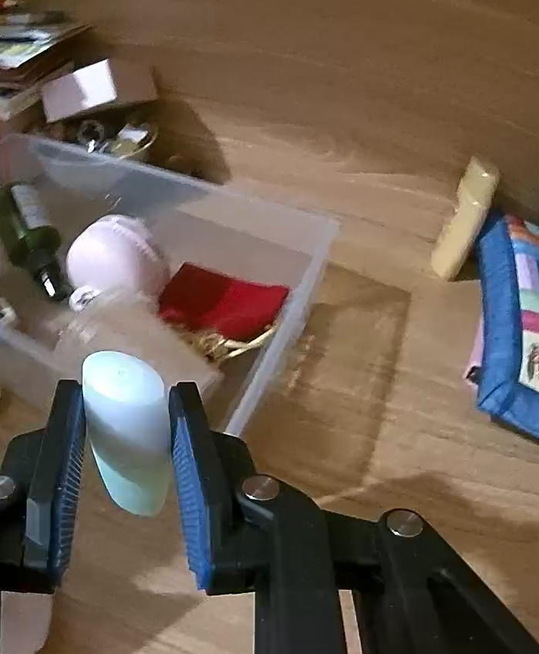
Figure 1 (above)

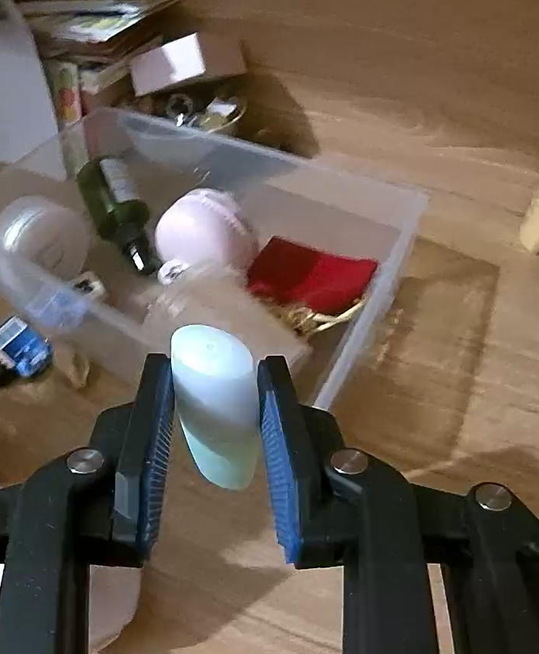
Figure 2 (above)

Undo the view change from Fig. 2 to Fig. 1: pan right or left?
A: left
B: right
A: left
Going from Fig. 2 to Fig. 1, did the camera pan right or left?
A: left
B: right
B: right
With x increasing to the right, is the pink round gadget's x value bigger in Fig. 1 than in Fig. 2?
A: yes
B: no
B: no
